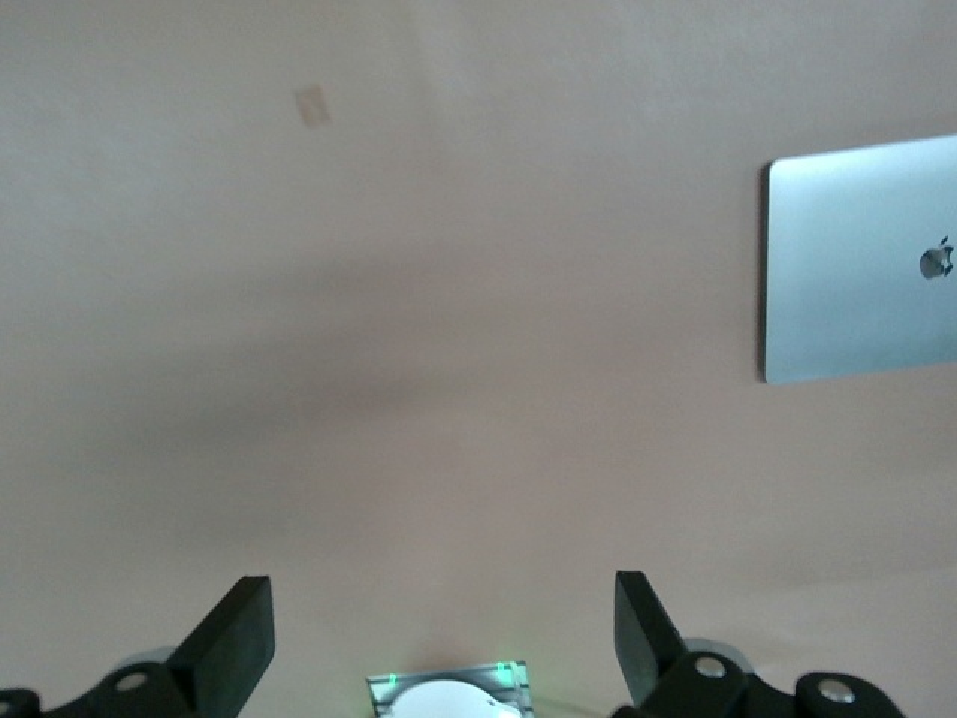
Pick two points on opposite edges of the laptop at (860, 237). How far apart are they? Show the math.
Actual size ≈ 21.0 cm
Opposite edges: (860, 148), (860, 373)
Size in the image = 373 − 148 = 225 px
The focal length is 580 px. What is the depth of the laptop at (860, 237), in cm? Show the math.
Depth = focal length × actual size ÷ size in the image = 580 × 21.0 ÷ 225 = 54.1 cm
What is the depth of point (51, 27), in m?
0.47
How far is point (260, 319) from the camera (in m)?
0.55
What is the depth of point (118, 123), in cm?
49.1
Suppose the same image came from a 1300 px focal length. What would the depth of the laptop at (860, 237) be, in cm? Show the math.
Depth = focal length × actual size ÷ size in the image = 1300 × 21.0 ÷ 225 = 121.3 cm
